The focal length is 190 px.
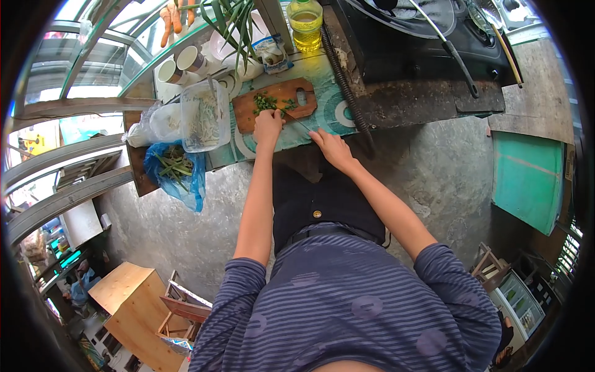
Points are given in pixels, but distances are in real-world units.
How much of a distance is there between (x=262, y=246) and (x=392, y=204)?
254mm

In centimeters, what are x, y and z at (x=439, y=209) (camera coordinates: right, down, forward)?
(135.2, 25.2, 144.6)

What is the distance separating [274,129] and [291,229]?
218 millimetres

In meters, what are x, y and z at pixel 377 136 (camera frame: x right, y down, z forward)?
(0.598, -0.349, 1.310)

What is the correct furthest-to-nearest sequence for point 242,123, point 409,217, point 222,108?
point 242,123
point 222,108
point 409,217

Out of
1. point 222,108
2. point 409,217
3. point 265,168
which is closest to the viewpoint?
point 409,217

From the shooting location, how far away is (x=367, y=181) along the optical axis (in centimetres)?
37.9

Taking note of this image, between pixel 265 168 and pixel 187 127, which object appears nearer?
pixel 265 168

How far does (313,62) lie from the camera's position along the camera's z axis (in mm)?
471

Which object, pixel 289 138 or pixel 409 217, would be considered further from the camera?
pixel 289 138

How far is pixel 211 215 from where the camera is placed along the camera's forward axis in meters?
1.595

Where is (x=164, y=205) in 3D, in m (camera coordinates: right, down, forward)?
(-1.424, 0.237, 1.658)

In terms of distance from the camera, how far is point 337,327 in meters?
0.148

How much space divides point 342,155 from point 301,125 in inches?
6.41

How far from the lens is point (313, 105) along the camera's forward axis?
488 mm

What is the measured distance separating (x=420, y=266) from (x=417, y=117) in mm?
449

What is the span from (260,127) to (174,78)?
0.326 metres

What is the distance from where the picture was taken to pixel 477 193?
4.774 ft

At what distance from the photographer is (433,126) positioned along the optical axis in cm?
124.1

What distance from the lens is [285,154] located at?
142.1 centimetres

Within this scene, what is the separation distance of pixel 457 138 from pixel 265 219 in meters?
1.860

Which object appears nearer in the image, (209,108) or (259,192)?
(259,192)

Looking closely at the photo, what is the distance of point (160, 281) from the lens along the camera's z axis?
2029 millimetres
